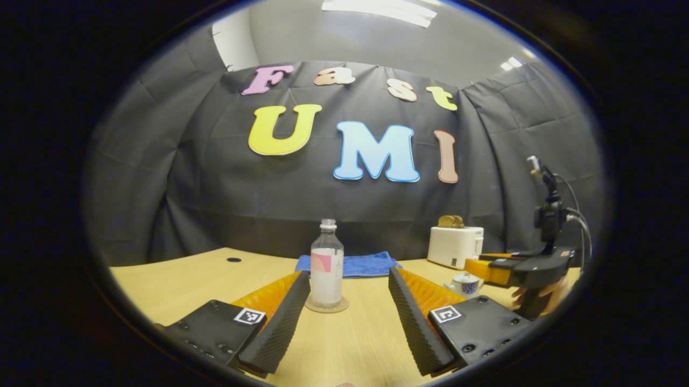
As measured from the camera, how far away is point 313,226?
0.671 meters

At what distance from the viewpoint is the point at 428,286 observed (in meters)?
0.096

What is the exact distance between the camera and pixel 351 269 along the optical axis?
1.718ft

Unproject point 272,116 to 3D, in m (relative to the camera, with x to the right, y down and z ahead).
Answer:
(-0.367, -0.458, 0.720)

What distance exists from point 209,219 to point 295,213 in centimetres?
45.6

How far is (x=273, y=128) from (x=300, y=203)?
431mm

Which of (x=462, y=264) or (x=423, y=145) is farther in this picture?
(x=423, y=145)

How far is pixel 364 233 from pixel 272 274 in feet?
1.304

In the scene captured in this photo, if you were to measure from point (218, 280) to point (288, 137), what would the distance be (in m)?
0.697

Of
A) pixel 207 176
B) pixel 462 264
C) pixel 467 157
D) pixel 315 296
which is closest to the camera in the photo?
pixel 315 296

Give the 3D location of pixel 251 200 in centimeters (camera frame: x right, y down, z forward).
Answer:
(-40.0, 1.7, 65.8)

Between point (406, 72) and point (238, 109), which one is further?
point (406, 72)

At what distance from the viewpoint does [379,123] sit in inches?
29.96

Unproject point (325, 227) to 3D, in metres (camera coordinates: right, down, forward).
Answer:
(-0.037, 0.066, 0.323)

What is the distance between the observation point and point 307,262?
561mm

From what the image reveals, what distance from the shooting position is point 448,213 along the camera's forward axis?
2.396 feet

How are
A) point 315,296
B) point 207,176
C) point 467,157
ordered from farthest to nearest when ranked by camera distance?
point 467,157 → point 207,176 → point 315,296

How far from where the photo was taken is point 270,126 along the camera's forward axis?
710 millimetres

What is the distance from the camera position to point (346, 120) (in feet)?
2.459

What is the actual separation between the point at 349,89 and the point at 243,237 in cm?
101.9

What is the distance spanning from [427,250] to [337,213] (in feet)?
1.507

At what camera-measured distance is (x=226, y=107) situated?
0.708 metres
